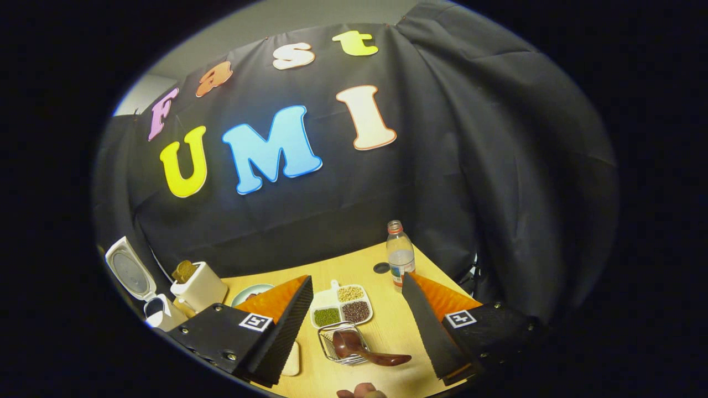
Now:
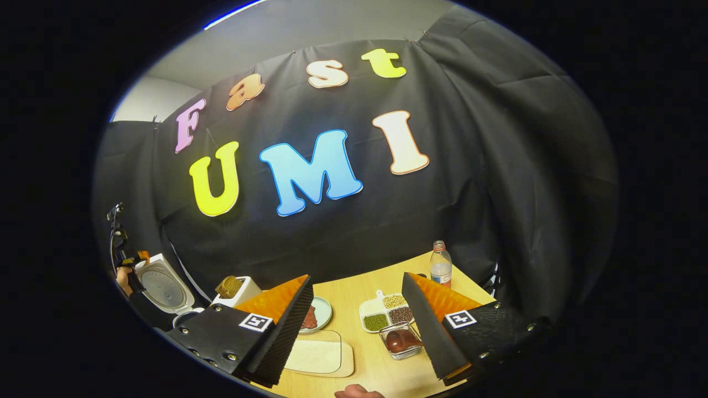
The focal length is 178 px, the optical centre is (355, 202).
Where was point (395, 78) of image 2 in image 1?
[365, 56]
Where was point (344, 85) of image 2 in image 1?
[309, 65]
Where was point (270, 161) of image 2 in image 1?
[230, 141]
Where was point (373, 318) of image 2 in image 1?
[324, 312]
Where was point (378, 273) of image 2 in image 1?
[337, 260]
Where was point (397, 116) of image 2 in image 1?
[363, 90]
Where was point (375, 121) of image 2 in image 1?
[338, 96]
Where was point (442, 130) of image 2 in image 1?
[412, 106]
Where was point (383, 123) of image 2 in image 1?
[347, 97]
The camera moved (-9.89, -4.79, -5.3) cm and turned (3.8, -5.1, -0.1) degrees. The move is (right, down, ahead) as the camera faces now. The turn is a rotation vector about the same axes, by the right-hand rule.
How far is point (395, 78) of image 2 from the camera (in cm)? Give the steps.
In image 1: (365, 56)
Lens distortion: too large to triangulate
Depth ≈ 66.5 cm
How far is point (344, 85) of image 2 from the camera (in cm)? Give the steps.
In image 1: (309, 65)
Lens distortion: too large to triangulate
Depth ≈ 65.1 cm
